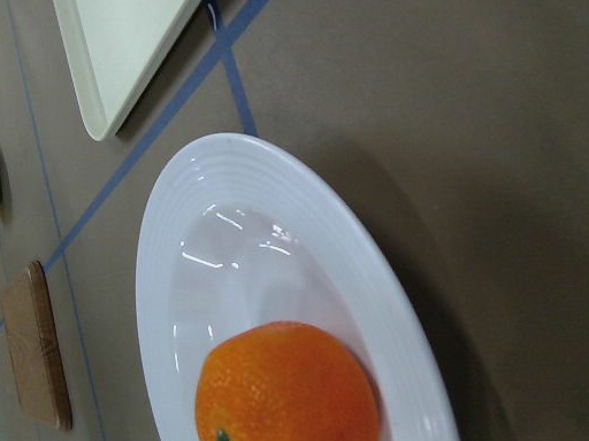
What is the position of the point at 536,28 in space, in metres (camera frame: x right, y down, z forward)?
(0.066, -0.052, 0.144)

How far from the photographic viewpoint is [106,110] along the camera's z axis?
1.314 feet

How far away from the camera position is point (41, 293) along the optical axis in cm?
67.1

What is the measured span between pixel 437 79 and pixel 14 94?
2.085ft

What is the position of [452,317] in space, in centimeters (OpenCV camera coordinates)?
(5.4, 3.3, 18.1)

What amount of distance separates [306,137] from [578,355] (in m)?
0.130

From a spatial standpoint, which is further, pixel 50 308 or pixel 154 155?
pixel 50 308

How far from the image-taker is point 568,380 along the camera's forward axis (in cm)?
15.3

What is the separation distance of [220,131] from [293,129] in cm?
6.3

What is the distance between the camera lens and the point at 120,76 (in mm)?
371

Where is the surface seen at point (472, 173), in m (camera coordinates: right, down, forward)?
(0.056, -0.015, 0.167)

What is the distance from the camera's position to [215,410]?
0.641 ft

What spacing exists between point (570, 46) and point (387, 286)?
8.0 centimetres

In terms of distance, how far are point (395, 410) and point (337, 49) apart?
0.430ft

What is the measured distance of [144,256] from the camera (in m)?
0.301

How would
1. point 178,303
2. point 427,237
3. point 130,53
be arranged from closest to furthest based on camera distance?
point 427,237
point 178,303
point 130,53

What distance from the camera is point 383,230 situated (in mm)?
200

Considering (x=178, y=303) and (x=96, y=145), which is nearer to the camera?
(x=178, y=303)

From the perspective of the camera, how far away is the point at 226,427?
0.622 ft

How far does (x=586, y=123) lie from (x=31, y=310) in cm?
70.2

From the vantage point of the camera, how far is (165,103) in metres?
0.328

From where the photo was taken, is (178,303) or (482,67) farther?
(178,303)

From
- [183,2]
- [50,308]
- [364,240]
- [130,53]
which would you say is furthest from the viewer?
[50,308]
